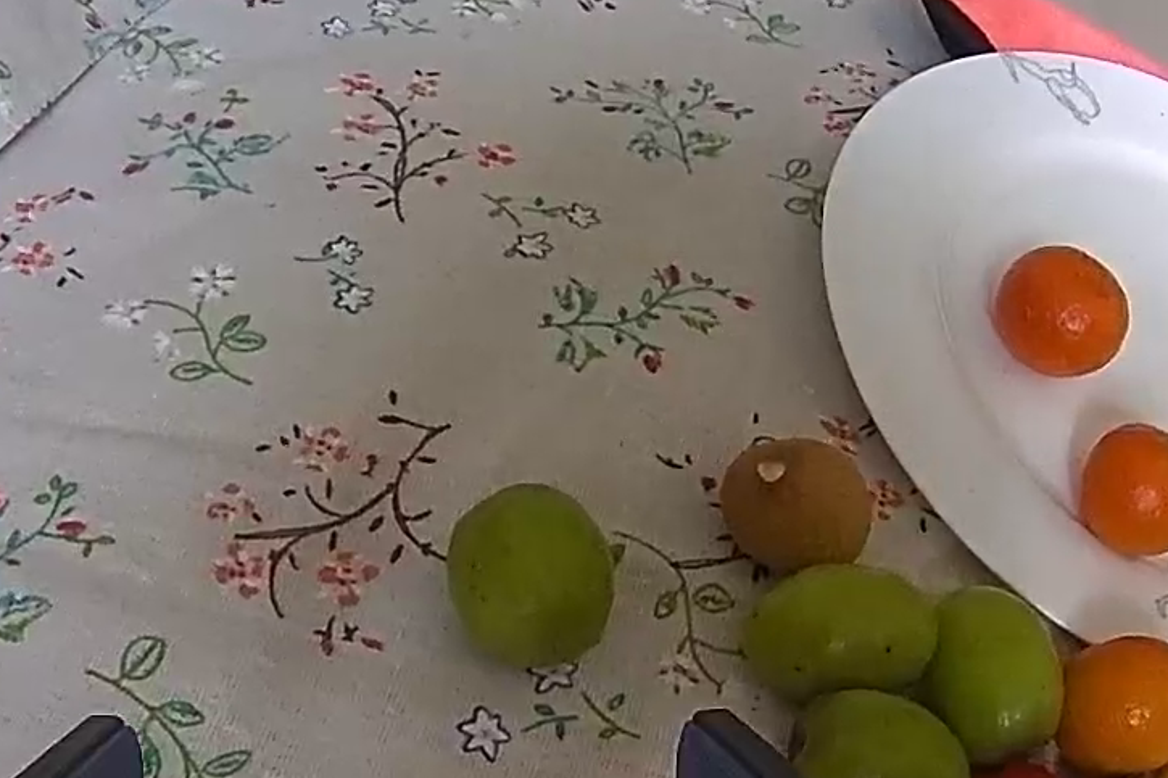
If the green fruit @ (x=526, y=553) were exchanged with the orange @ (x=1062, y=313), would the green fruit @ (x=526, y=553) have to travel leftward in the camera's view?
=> no
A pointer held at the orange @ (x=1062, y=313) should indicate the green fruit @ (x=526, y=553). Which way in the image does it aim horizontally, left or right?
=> left
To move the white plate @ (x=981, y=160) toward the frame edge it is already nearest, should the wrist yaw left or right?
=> left
